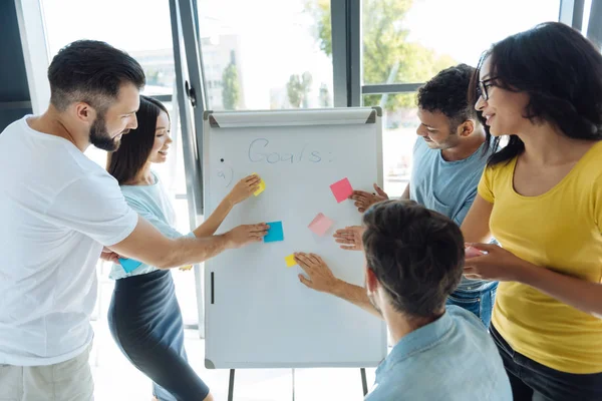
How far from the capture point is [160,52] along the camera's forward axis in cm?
242

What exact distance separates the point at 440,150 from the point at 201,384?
4.69ft

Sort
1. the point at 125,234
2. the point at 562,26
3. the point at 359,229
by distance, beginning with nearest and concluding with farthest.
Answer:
1. the point at 562,26
2. the point at 125,234
3. the point at 359,229

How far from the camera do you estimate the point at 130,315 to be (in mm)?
1643

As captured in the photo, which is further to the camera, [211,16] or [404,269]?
[211,16]

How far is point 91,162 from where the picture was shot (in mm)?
1136

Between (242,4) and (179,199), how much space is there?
1.29 metres

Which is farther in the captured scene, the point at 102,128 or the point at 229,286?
the point at 229,286

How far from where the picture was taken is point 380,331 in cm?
161

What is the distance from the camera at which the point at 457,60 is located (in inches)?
87.0

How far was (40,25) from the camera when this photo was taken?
2439 millimetres

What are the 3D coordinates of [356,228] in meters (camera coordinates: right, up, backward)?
(0.22, -0.11, -1.60)

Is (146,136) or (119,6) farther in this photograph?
(119,6)

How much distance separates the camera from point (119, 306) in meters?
1.64

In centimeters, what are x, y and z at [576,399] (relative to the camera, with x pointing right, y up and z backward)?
(68, -49, -100)

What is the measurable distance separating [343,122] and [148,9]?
1.51 meters

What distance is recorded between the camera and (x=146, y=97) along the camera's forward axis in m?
1.70

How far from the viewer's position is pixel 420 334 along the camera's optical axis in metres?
0.79

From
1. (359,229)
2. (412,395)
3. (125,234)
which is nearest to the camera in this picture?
(412,395)

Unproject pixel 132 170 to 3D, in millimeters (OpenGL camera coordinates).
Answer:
(-680, 120, -1645)

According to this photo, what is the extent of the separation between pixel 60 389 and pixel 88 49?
0.99 metres

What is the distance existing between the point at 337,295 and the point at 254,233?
397mm

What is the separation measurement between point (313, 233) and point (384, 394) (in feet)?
3.01
